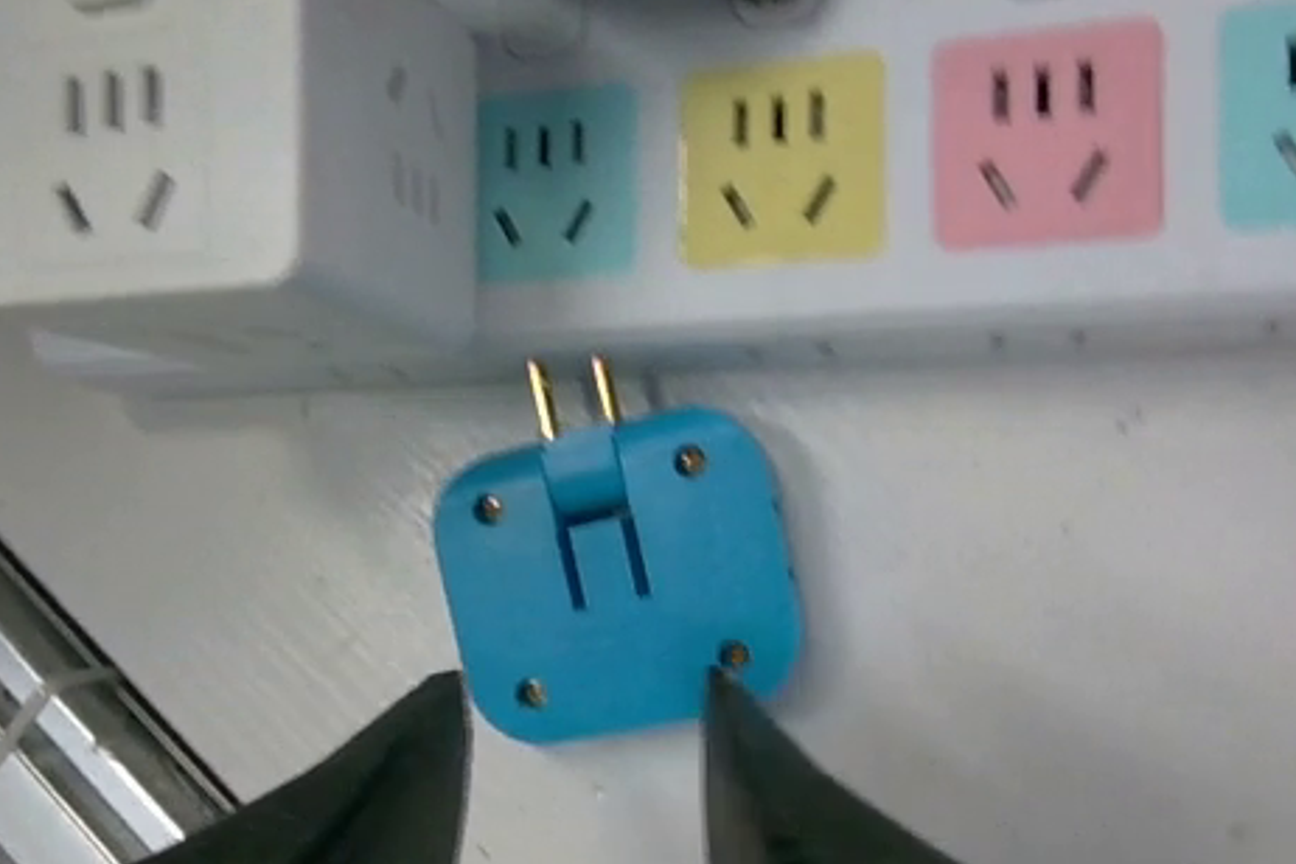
[request] Versus the square blue plastic plug, is the white cube adapter further right or further left in the image?
A. left
B. right
[reply] A.
[request] Is the square blue plastic plug under 30 millimeters wide?
A. Yes
B. No
[reply] B.
[request] Which way, up or down in the image, would the white cube adapter have to slide to end up at the square blue plastic plug?
A. down
B. up
[reply] A.
